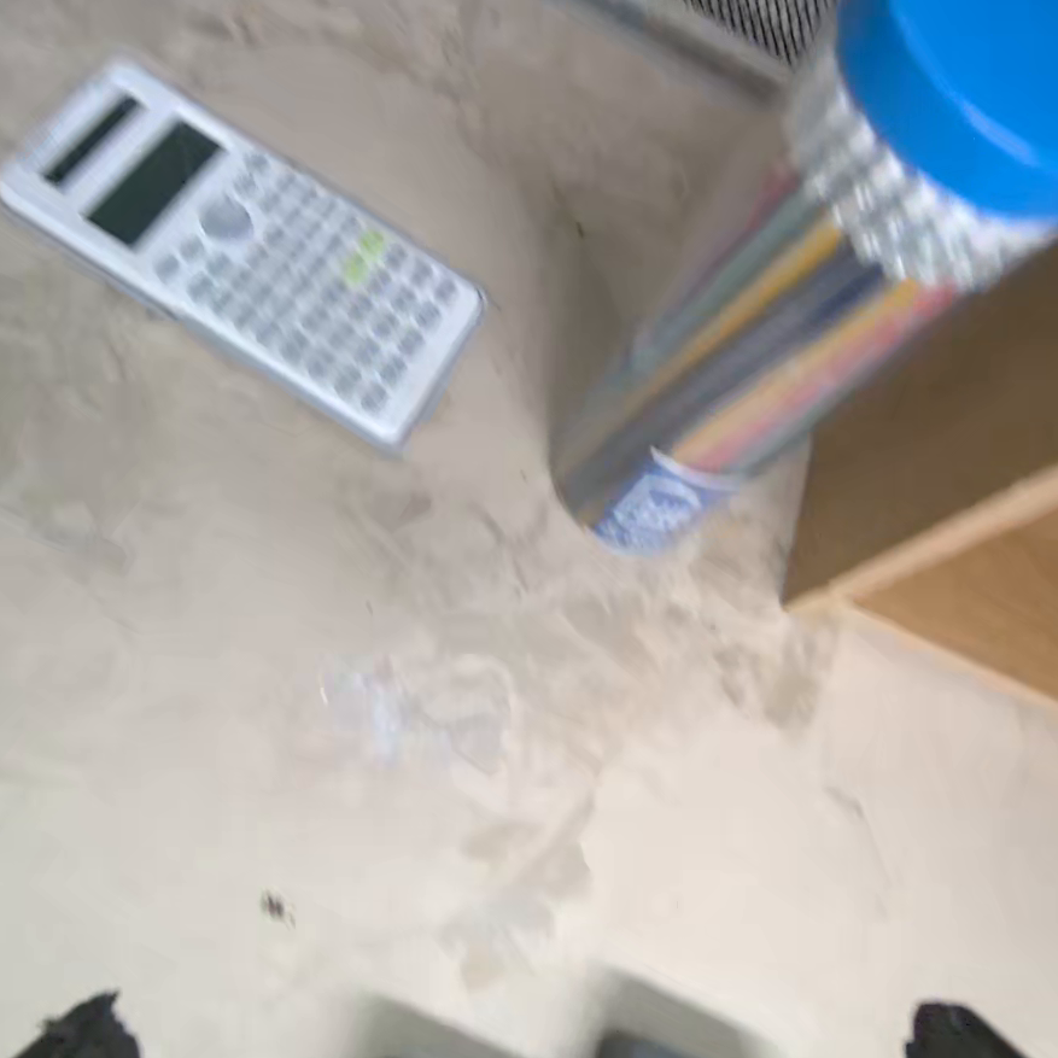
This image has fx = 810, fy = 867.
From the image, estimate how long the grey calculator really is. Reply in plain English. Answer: Looks like 17.3cm.
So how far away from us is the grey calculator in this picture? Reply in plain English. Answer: I'd say 31.0cm.
